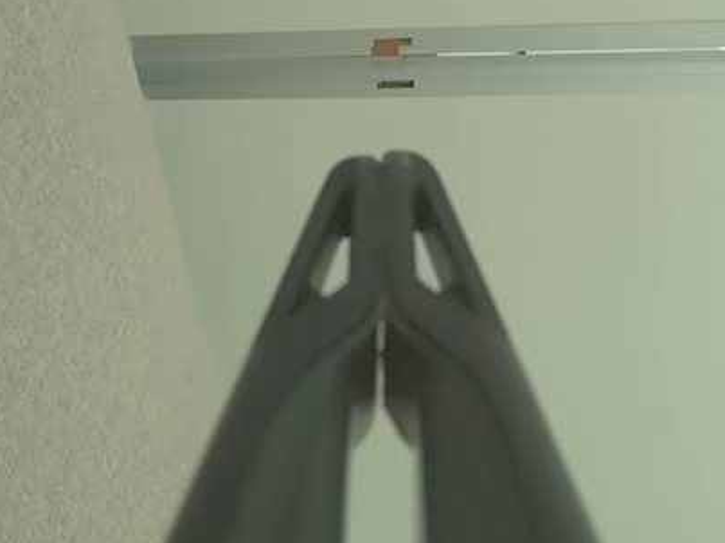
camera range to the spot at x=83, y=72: 357 millimetres.
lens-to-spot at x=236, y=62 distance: 765 millimetres.
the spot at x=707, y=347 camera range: 926 millimetres.
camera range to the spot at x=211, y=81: 781 millimetres.
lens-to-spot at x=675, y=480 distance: 1050 millimetres.
